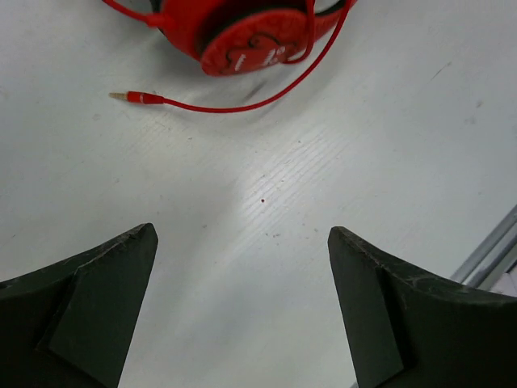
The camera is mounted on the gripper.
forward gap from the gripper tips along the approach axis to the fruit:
Not in this picture
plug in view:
True
